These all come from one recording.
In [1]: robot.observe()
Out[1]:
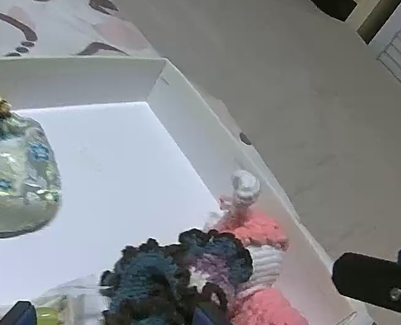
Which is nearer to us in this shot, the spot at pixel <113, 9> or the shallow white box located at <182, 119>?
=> shallow white box located at <182, 119>
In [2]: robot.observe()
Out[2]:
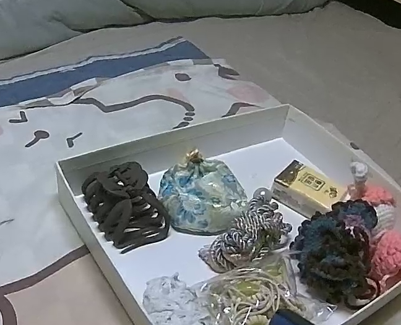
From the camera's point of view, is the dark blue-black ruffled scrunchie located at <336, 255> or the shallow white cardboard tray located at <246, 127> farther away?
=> shallow white cardboard tray
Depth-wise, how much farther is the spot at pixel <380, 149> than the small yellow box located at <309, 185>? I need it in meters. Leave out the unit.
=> 0.183
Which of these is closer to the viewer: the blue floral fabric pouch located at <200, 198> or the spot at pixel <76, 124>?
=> blue floral fabric pouch located at <200, 198>
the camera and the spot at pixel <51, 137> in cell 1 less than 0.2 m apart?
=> No.
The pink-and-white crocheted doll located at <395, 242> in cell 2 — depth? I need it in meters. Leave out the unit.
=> 0.407
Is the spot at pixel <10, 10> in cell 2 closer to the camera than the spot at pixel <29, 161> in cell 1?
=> No.
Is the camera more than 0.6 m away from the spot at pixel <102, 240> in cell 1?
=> No.
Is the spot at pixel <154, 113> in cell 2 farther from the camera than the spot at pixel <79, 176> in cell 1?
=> Yes.
